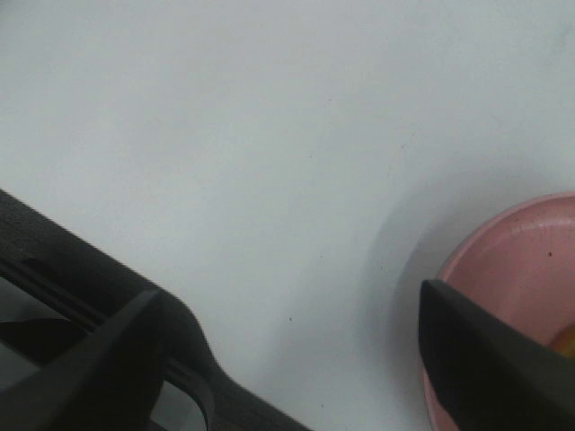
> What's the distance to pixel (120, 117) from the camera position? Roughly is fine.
0.30 m
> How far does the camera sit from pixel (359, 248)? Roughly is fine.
0.29 m
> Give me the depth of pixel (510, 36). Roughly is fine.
0.33 m
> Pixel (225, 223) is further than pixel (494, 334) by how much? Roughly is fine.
0.20 m
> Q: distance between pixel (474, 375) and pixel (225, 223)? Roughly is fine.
0.21 m
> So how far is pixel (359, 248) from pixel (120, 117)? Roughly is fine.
0.18 m
